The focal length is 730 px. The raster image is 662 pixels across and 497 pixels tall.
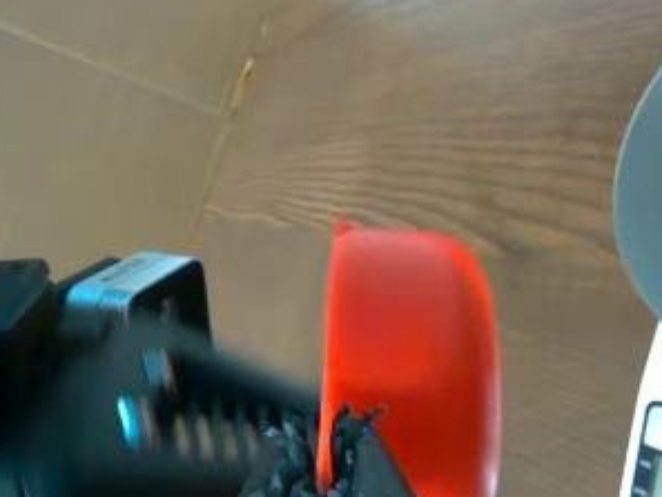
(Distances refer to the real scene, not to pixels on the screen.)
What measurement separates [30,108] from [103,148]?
0.315 ft

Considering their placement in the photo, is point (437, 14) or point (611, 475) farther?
point (437, 14)

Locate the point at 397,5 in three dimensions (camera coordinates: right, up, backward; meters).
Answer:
(0.057, 0.210, -0.622)

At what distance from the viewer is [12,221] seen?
83.7cm

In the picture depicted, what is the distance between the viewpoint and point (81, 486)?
0.356 ft

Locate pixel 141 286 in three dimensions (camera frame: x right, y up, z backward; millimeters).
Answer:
(-42, -8, -157)

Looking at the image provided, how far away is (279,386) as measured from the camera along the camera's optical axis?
0.156 meters

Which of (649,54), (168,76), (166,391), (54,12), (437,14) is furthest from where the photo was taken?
(168,76)

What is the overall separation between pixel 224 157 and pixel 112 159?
0.139 metres

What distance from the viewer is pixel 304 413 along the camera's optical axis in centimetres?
15.1

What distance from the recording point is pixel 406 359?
4.43 inches

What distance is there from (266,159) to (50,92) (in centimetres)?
28.5

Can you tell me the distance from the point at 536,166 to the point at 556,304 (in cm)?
8.4

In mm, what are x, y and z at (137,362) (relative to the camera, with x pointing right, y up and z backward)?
(-37, -22, -138)

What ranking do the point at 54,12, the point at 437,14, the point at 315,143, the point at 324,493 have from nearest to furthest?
the point at 324,493, the point at 437,14, the point at 315,143, the point at 54,12

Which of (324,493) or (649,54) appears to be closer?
(324,493)

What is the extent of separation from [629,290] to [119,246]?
69.2 cm

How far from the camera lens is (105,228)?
2.896 feet

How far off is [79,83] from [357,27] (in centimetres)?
37.4

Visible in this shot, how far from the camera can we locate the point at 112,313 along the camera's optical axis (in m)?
0.145

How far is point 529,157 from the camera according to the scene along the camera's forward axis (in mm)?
411

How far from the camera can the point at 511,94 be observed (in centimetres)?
44.3

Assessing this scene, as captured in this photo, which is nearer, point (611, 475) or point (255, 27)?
point (611, 475)
